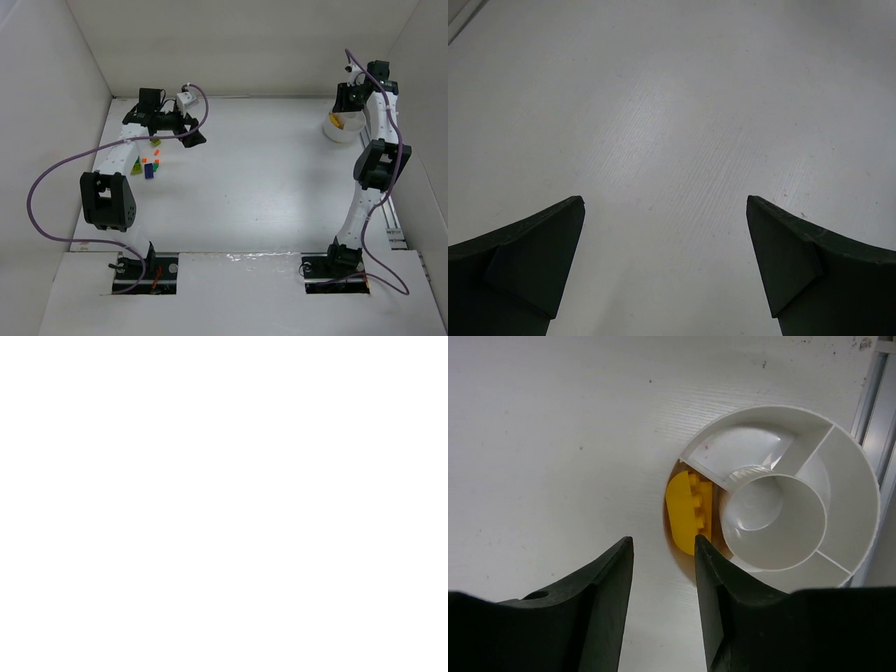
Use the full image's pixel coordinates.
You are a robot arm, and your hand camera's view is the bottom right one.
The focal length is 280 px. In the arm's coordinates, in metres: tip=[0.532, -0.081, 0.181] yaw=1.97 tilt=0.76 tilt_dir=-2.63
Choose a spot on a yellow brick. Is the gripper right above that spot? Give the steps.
Yellow brick: at (686, 514)
Spot straight below the gripper: (674, 523)
Gap right in the image ≈ 0.009 m
Gap up in the image ≈ 0.006 m
Image right, in the arm's axes = (cos(yaw), sin(yaw)) = (cos(1.97), sin(1.97)) = (-0.389, 0.921)
Image up, in the arm's axes = (-sin(yaw), cos(yaw)) = (-0.921, -0.389)
Move = gap right × image right + gap up × image up = 0.009 × (-0.389, 0.921) + 0.006 × (-0.921, -0.389) = (-0.009, 0.006) m
New position = tip + move = (0.532, -0.081) + (-0.009, 0.006) = (0.523, -0.075) m
Length of the move = √((-0.009)² + 0.006²) = 0.011 m
Lined up (within 0.02 m)? 0.011 < 0.02, so yes
